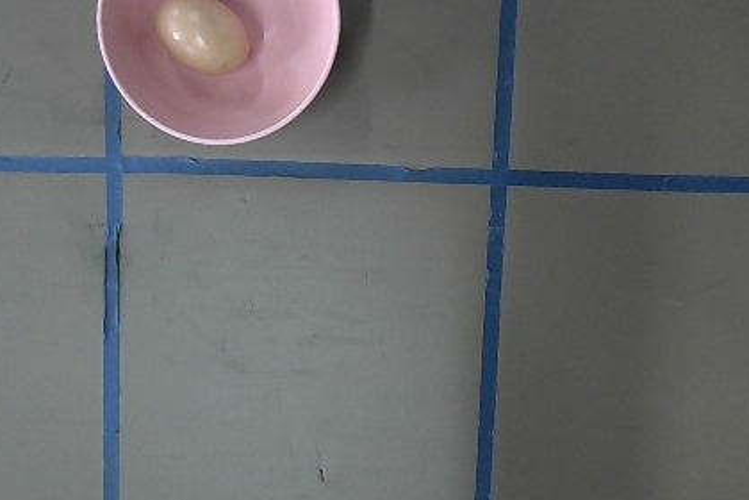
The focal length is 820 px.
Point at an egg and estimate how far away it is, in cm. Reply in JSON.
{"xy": [202, 31], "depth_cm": 48.7}
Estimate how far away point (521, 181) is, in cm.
50.0
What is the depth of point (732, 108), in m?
0.486
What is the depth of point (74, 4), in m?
0.511
